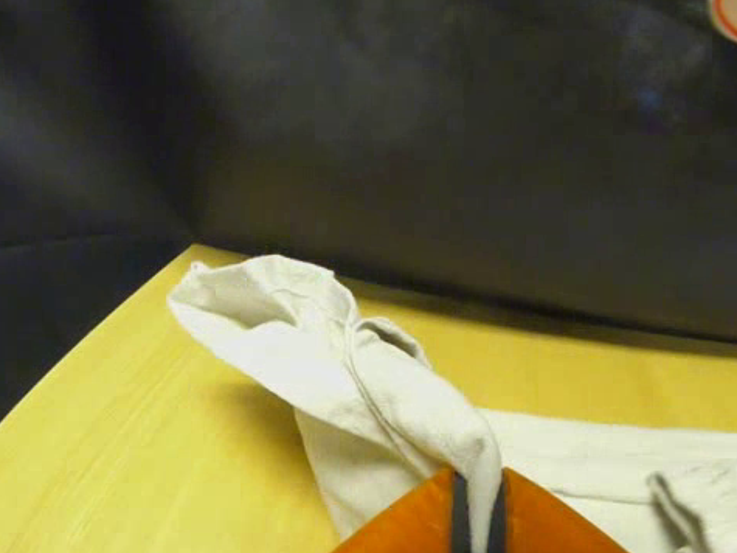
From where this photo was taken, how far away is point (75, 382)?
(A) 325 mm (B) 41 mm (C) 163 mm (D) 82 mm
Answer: A
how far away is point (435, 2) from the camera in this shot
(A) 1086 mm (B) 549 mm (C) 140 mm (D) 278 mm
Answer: D
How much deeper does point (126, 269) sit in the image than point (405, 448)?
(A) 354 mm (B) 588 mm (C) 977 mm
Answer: A
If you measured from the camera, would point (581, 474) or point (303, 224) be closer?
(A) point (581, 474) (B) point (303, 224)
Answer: A
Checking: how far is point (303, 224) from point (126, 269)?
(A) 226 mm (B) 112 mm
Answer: A
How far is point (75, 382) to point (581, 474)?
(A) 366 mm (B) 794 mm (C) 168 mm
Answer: A
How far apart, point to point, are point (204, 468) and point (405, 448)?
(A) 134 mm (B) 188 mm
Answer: B
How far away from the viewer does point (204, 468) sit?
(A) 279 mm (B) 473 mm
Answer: A
